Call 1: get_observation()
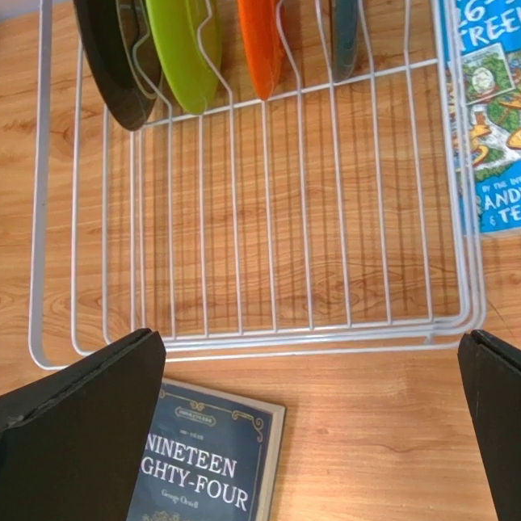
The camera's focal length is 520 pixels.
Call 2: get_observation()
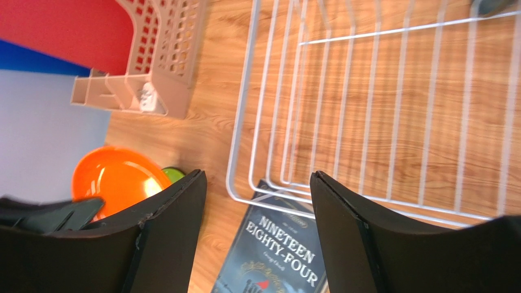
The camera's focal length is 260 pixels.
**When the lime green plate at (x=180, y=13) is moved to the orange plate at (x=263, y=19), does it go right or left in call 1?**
right

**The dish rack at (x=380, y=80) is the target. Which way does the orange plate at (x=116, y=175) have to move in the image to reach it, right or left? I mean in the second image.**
right

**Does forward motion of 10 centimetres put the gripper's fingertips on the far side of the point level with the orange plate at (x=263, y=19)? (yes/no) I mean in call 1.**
No

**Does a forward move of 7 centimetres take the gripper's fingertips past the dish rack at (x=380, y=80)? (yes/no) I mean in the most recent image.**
No

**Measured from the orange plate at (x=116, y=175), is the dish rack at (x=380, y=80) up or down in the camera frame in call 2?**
up

